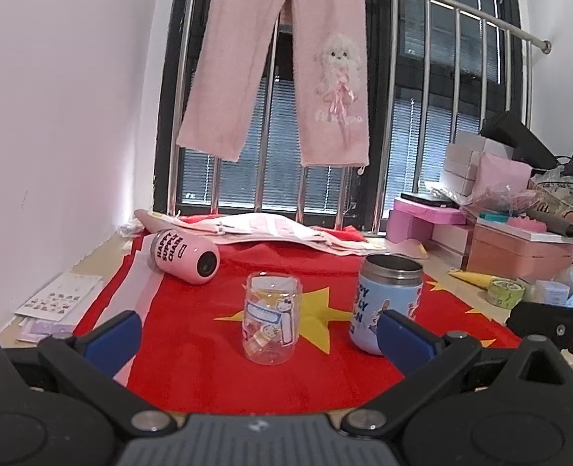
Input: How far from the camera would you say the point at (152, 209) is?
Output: 45.5 inches
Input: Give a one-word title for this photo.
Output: Tabletop
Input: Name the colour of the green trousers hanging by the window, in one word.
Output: Pink
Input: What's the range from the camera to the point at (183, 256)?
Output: 24.0 inches
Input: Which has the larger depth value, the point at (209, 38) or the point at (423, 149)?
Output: The point at (423, 149)
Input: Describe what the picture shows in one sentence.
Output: Two blue-tipped gripper fingers reach over a table with a red covering that holds a clear cup and other containers, with clothing hanging in front of a window behind.
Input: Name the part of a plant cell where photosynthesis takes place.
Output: The chloroplast
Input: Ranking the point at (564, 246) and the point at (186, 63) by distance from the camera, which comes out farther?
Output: The point at (186, 63)
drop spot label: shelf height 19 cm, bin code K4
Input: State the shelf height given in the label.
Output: The shelf height is 19 cm.
